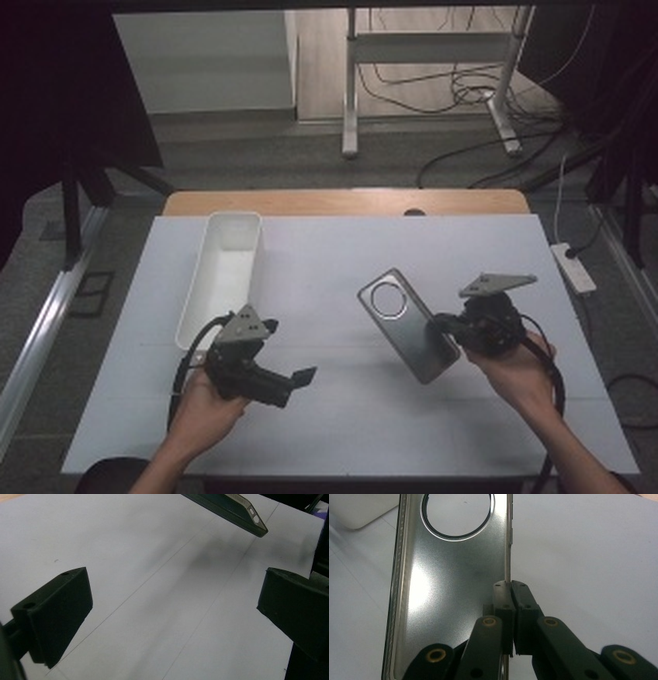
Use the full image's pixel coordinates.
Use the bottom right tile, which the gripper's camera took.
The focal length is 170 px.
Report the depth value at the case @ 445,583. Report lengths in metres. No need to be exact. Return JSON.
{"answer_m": 0.10}
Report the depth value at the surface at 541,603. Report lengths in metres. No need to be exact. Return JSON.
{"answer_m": 0.20}
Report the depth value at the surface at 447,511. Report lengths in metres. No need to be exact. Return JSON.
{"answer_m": 0.29}
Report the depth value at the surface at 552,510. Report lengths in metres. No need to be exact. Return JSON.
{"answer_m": 0.27}
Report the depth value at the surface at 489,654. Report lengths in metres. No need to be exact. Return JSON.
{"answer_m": 0.05}
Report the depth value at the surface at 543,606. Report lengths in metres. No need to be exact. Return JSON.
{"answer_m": 0.20}
